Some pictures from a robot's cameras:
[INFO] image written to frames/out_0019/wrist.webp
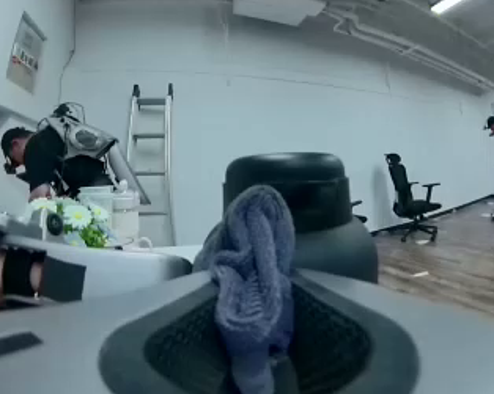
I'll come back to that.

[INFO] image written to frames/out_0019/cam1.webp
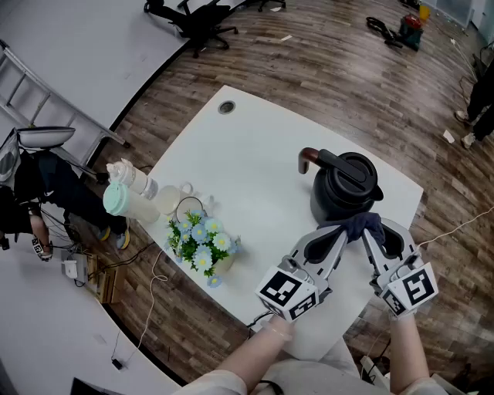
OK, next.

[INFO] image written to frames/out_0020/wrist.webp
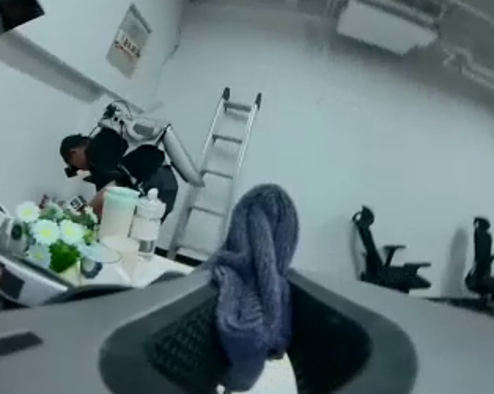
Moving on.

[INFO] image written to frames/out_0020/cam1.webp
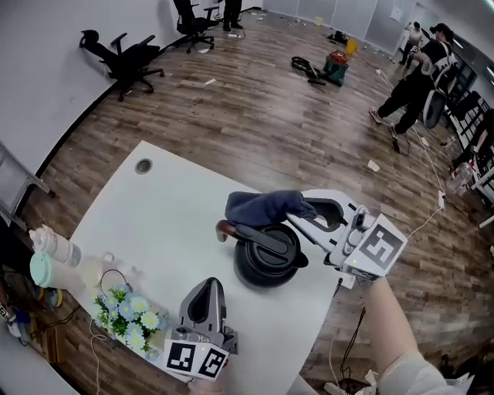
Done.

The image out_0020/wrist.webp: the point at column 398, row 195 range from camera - 2.39 m
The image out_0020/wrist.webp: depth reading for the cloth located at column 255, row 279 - 0.10 m
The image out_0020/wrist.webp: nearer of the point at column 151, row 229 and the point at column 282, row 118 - The point at column 151, row 229
